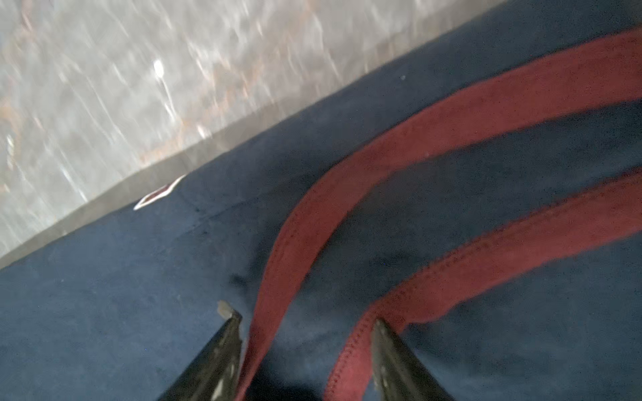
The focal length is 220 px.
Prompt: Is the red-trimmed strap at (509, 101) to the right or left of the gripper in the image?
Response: right

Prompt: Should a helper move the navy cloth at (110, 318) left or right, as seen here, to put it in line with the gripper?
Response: right

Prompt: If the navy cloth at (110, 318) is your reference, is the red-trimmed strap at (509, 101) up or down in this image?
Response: up

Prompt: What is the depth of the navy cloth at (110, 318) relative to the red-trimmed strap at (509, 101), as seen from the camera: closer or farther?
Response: farther

